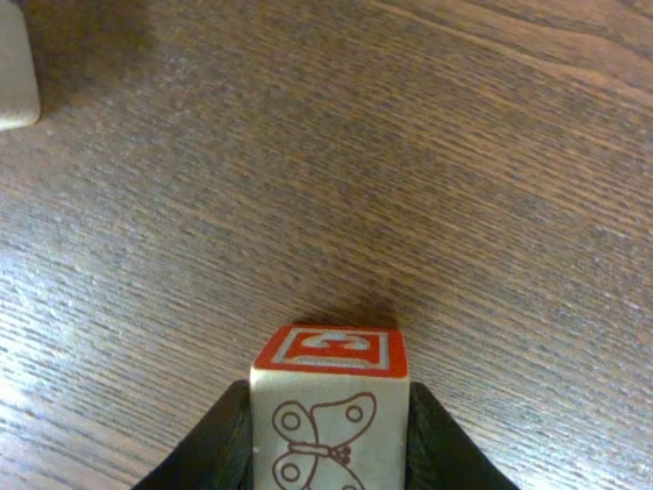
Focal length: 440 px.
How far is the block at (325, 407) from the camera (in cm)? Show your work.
Real span: about 2.9 cm
Endpoints: (252, 407), (407, 407)
Apparent span = 407 - 252 = 155 px
Depth = focal length * real span / apparent span = 440 * 2.9 / 155 = 8.2 cm
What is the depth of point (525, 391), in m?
0.106
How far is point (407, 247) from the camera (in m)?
0.107
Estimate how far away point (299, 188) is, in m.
0.110
